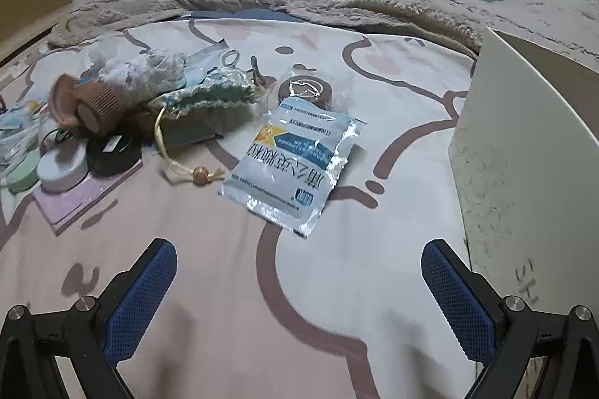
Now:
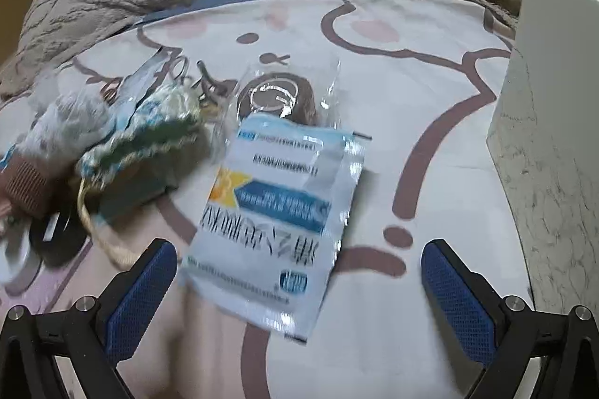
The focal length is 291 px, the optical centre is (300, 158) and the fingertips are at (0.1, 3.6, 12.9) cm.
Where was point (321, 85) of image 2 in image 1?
[337, 90]
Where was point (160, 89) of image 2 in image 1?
[221, 68]
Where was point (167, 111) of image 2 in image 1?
[234, 81]
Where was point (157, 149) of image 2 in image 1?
[221, 103]
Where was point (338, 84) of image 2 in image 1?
[350, 91]
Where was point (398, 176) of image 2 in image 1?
[380, 154]
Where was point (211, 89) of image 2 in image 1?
[257, 79]
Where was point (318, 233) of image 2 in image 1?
[325, 170]
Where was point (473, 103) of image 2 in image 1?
[444, 124]
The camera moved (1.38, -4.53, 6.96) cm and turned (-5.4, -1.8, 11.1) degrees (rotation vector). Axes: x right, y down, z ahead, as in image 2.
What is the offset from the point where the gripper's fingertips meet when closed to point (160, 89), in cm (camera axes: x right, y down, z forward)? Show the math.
In image 1: (221, 68)
Lens distortion: too large to triangulate
Estimated depth ≈ 17.0 cm
Right of the camera ≈ -9.2 cm
Down from the camera ≈ -4.5 cm
From the fingertips = (right, down, depth) - fingertips = (-9.2, -4.5, 17.0) - (0.1, 3.6, 12.9) = (-9.3, -8.1, 4.1) cm
Would closing now pinch that exact spot? no
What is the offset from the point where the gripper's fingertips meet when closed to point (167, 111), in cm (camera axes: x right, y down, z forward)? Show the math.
In image 1: (234, 81)
Lens distortion: too large to triangulate
Estimated depth ≈ 14.5 cm
Right of the camera ≈ -7.2 cm
Down from the camera ≈ -2.5 cm
From the fingertips = (right, down, depth) - fingertips = (-7.2, -2.5, 14.5) - (0.1, 3.6, 12.9) = (-7.3, -6.1, 1.6) cm
Would closing now pinch that exact spot? no
